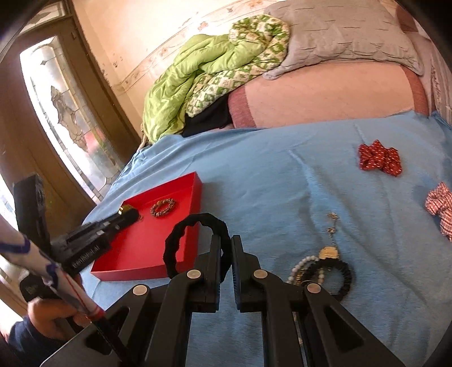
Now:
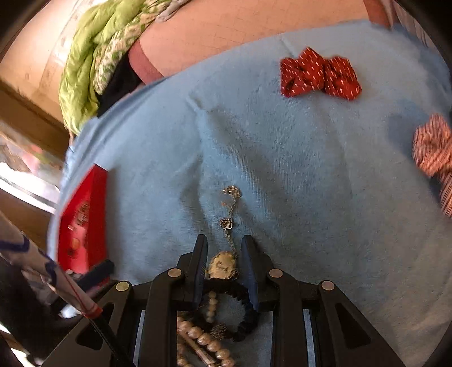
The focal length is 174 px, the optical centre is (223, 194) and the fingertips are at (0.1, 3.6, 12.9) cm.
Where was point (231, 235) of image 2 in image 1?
[333, 238]
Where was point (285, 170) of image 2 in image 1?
[361, 209]
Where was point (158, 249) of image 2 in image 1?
[271, 244]
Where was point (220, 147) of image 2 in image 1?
[325, 190]
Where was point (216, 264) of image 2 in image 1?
[324, 252]
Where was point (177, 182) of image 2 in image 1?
[292, 205]
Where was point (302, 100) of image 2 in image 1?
[370, 173]
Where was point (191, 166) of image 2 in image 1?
[302, 198]
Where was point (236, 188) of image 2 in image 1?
[335, 214]
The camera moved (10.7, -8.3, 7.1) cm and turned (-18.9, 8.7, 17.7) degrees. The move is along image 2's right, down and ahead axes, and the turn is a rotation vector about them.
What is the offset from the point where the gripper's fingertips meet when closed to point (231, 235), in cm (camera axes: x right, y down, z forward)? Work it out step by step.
Same point in image 1: (333, 238)
Lens distortion: large, but it has little effect on this depth
With the camera's turn undone = (333, 238) rotated by (18.9, -8.7, -17.7) degrees = (298, 151)
Parallax in y = 151 - 235 = -84 px
Pixels from centre = 151 - 194 = -43 px
Depth = (focal length * move down - pixels from centre * move ahead) / parallax = (174 * (-8.3) - (-43) * 7.1) / (-84) = (-1444.2 - (-305.3)) / (-84) = -1138.9 / (-84) = 13.6 cm
Right of the camera = (x - centre x) * depth / focal length = (231 - 223) * 13.6 / 174 = 0.6 cm
Down from the camera = (y - centre y) * depth / focal length = (235 - 194) * 13.6 / 174 = 3.2 cm
Offset = (right, down, depth) - fingertips = (0.6, 3.2, 13.6) - (0.1, 3.6, 12.9) = (0.5, -0.4, 0.7) cm
Between the fingers? maybe
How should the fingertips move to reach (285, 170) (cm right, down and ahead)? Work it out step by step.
Same point in image 1: (361, 209)
Lens distortion: too large to triangulate
Depth ≈ 13.6 cm
Right of the camera ≈ 5.2 cm
Down from the camera ≈ -2.0 cm
Offset = (right, down, depth) - fingertips = (5.2, -2.0, 13.6) - (0.1, 3.6, 12.9) = (5.1, -5.6, 0.7) cm
Between the fingers? no
